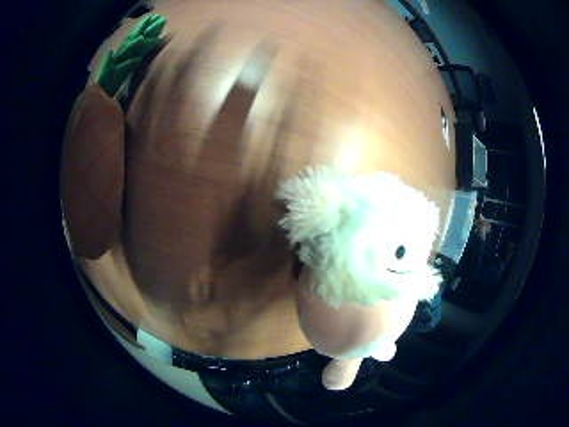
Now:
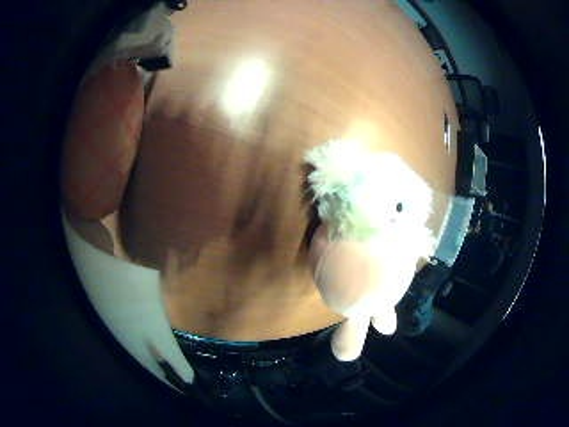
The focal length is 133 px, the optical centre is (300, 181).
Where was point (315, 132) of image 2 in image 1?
[295, 156]
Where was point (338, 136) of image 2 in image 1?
[322, 154]
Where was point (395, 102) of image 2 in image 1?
[389, 103]
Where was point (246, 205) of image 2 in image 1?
[228, 243]
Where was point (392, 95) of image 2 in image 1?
[385, 96]
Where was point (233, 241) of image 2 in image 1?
[222, 275]
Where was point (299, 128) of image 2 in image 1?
[276, 154]
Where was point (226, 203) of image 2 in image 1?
[208, 242]
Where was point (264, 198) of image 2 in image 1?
[245, 234]
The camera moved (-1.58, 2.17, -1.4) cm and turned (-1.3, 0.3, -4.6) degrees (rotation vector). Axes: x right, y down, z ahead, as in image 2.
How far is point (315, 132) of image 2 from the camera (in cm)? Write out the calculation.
Same point in image 1: (295, 156)
Lens distortion: small
Corrected for the turn = (295, 156) rotated by (1.3, -0.3, 4.6) degrees = (296, 153)
Parallax in y = 153 - 132 = 21 px
Pixels from centre = 153 - 181 = -28 px
Depth = (focal length * move down - pixels from centre * move ahead) / parallax = (133 * 2.17 - (-28) * (-1.4)) / 21 = (288.61 - 39.2) / 21 = 249.41 / 21 = 11.9 cm
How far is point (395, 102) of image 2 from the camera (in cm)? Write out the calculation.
Same point in image 1: (389, 103)
Lens distortion: too large to triangulate
Depth ≈ 15.9 cm
